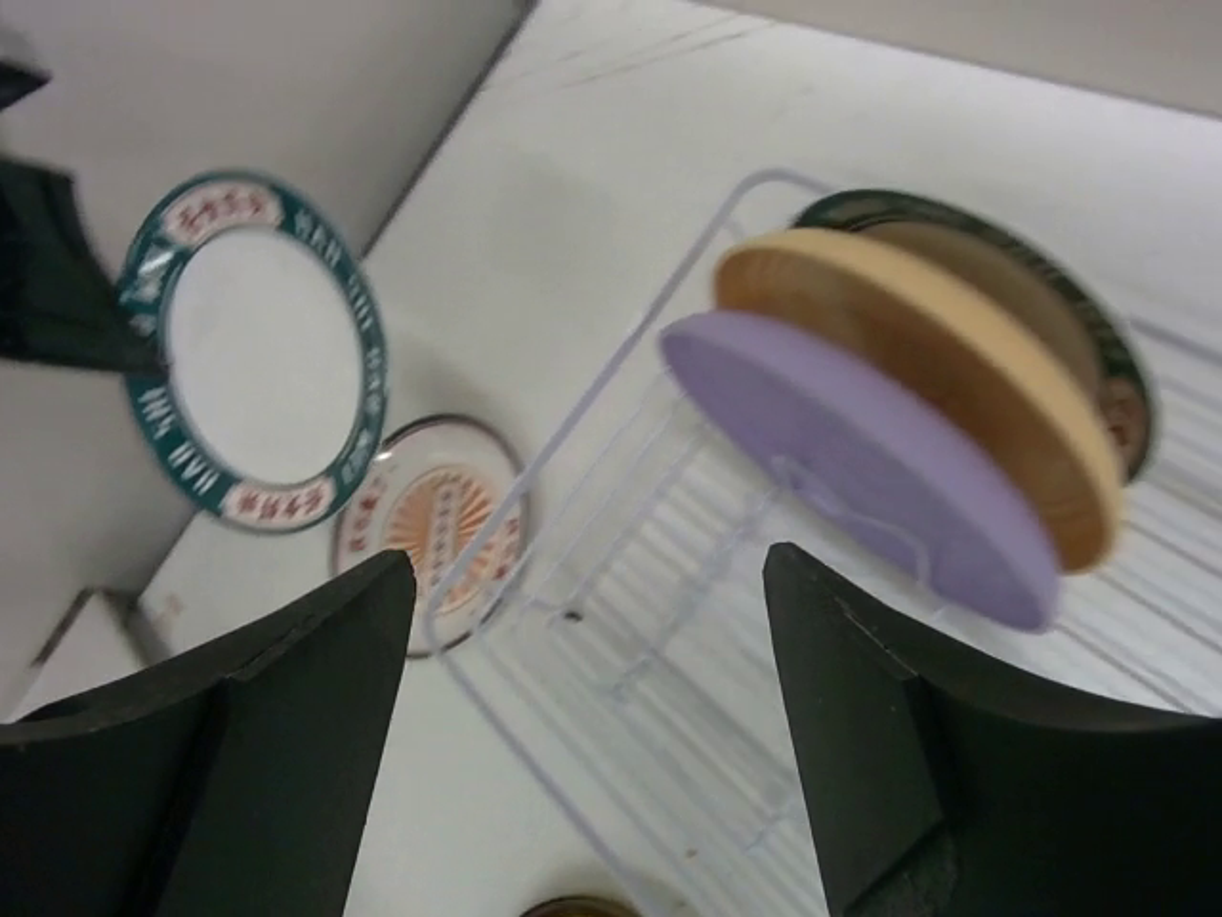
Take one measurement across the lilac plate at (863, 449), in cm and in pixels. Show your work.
Actual span ≈ 15.9 cm
Opposite edges: (693, 317), (1054, 599)
Span in the image = sqrt((1054 - 693)^2 + (599 - 317)^2) = 458 px
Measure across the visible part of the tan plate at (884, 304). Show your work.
Actual span ≈ 14.9 cm
Opposite edges: (766, 235), (1119, 503)
Span in the image = sqrt((1119 - 766)^2 + (503 - 235)^2) = 443 px
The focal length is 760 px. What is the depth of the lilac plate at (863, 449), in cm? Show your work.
Depth = focal length * actual span / span in the image = 760 * 15.9 / 458 = 26.4 cm
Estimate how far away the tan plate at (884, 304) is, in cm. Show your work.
Depth = focal length * actual span / span in the image = 760 * 14.9 / 443 = 25.6 cm
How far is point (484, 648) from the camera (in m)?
0.499
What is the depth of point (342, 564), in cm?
58.5
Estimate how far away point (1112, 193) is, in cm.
41.0
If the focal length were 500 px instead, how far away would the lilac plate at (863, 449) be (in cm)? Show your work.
Depth = focal length * actual span / span in the image = 500 * 15.9 / 458 = 17.4 cm
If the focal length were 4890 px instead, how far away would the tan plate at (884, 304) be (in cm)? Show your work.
Depth = focal length * actual span / span in the image = 4890 * 14.9 / 443 = 164.5 cm
